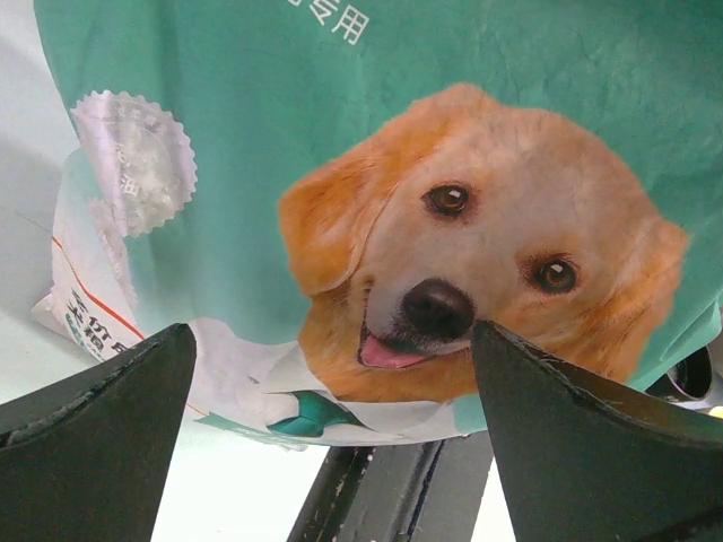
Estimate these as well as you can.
[request] Tell me how far into the scene point (122, 26) sits, measured from the camera. No need to be exact.
[reply] 108 mm.
[request] Tell me how far into the scene point (20, 121) sits, measured from the camera. No need to be exact.
[reply] 341 mm.
[request] Tell me how far into the scene point (179, 443) sits, measured from the camera. No need to be exact.
[reply] 327 mm.
[request] Tell me how far into the scene point (203, 515) sits, measured from the camera. No need to be exact.
[reply] 320 mm.
[request] Tell me how far into the scene point (346, 264) sits, measured from the camera. No need to be exact.
[reply] 140 mm.
[request] Tell me how far into the scene point (460, 203) sits, measured from the camera. No need to be exact.
[reply] 124 mm.
[request] how far is it point (20, 121) to point (460, 203)
No need to be exact.
[reply] 362 mm.
